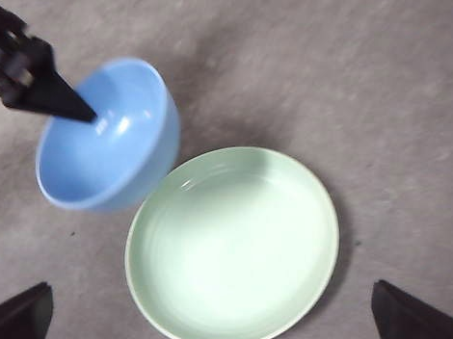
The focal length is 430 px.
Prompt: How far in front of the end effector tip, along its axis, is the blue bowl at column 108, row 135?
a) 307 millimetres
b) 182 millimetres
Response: a)

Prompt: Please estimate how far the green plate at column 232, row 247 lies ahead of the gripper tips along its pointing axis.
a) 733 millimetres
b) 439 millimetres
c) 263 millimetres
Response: c)

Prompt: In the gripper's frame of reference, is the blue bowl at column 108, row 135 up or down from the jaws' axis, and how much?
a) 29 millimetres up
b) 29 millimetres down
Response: b)

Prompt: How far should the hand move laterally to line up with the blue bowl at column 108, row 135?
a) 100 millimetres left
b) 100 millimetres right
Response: a)

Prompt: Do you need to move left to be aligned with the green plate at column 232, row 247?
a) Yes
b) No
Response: b)

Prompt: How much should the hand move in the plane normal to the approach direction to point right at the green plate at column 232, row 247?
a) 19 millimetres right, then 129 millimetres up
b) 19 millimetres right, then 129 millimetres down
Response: b)

